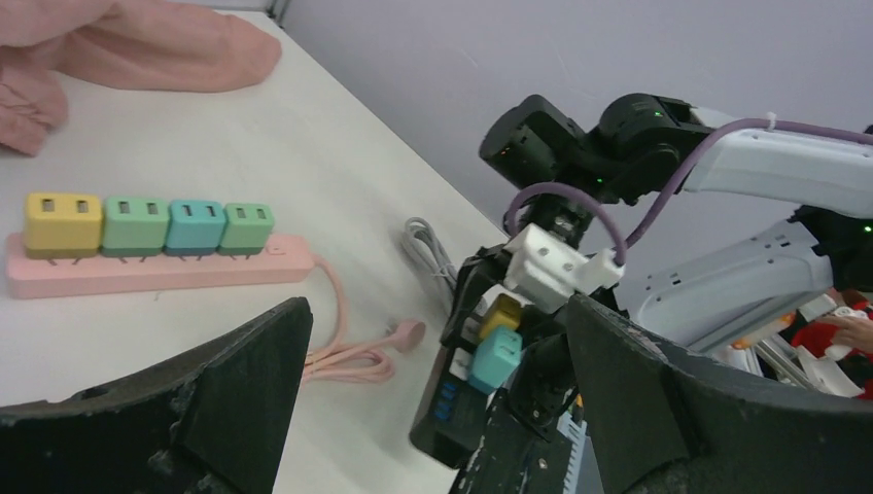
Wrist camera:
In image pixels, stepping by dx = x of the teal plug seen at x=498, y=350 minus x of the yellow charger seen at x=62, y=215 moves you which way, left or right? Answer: Right.
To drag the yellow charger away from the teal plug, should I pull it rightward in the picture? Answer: No.
